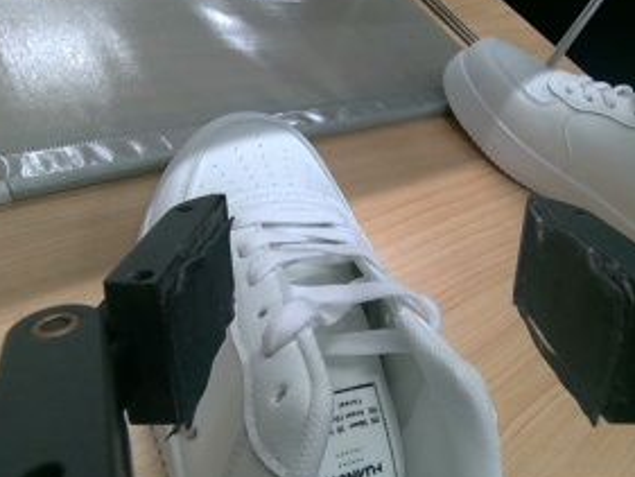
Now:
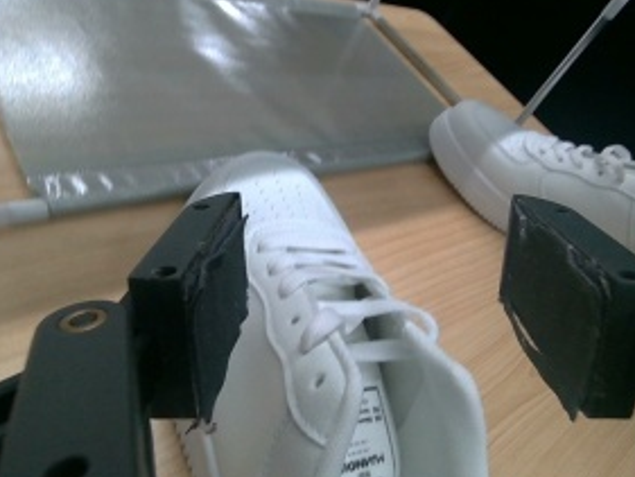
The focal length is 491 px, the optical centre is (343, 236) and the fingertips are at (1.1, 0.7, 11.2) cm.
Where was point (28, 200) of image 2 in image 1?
out of view
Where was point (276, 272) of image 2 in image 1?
[247, 253]
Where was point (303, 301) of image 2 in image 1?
[274, 289]
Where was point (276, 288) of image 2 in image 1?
[245, 273]
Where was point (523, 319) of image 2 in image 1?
[538, 322]
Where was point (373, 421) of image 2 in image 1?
[369, 424]
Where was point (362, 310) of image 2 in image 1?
[349, 296]
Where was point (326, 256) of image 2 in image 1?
[311, 231]
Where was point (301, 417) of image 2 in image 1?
[258, 437]
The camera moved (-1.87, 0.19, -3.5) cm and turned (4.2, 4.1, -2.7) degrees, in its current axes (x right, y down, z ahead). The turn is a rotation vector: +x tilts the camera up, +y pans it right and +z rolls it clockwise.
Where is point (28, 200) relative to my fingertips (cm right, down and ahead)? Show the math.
Match in image 1: out of view, so can't triangulate
Depth by eye ≈ 25.6 cm
Right of the camera ≈ -16.6 cm
Down from the camera ≈ -1.9 cm
From the fingertips = (right, down, depth) - fingertips = (-16.6, -1.9, 25.6) - (1.1, 0.7, 11.2) = (-17.7, -2.6, 14.4) cm
Between the fingers? no
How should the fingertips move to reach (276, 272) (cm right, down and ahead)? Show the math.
Match in image 1: (247, 253)
Lens distortion: small
Without the rotation = (247, 253) rotated by (-4.2, -4.1, 2.7) degrees = (208, 284)
Shift in x = 208 - 276 = -68 px
Pixels from centre = 208 - 343 = -135 px
Depth = (focal length · move right - pixels from centre · move ahead) / shift = (491 · (-1.87) - (-135) · (-3.5)) / (-68) = (-918.17 - 472.5) / (-68) = -1390.67 / (-68) = 20.5 cm
Right of the camera = (x - centre x) · depth / focal length = (276 - 343) · 20.5 / 491 = -2.8 cm
Down from the camera = (y - centre y) · depth / focal length = (272 - 236) · 20.5 / 491 = 1.5 cm
From the fingertips = (right, down, depth) - fingertips = (-2.8, 1.5, 20.5) - (1.1, 0.7, 11.2) = (-3.9, 0.8, 9.3) cm
Between the fingers? no
